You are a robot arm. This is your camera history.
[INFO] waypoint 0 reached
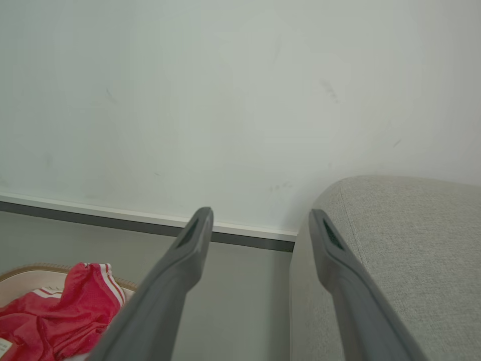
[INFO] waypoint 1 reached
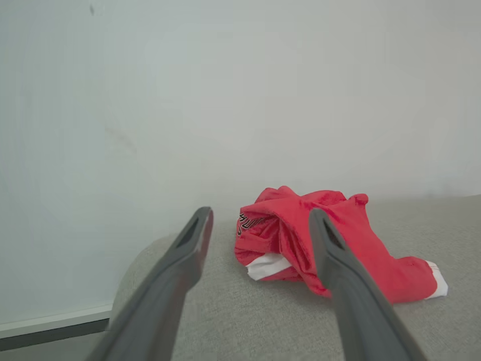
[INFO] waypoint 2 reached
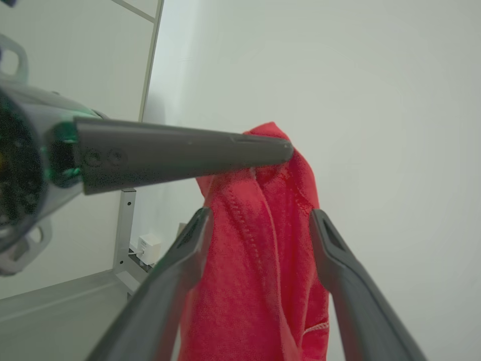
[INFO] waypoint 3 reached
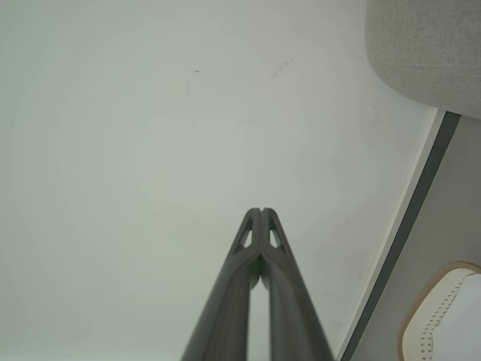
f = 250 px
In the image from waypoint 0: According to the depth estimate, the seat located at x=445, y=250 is 21.8 centimeters from the camera.
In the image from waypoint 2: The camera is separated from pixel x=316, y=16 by 59.0 centimeters.
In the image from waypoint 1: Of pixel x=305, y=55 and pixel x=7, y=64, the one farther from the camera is pixel x=305, y=55.
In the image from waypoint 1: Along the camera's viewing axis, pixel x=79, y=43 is 33.7 centimeters out.
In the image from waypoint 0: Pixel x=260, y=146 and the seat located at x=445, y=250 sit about 38.0 centimeters from each other.
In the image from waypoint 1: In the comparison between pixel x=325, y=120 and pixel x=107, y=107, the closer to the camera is pixel x=107, y=107.
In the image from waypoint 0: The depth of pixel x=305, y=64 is 43.5 centimeters.
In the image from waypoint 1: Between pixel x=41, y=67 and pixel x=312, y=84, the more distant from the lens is pixel x=312, y=84.
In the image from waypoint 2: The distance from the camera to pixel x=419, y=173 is 45.0 centimeters.
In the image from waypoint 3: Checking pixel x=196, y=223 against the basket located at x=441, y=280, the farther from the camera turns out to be pixel x=196, y=223.
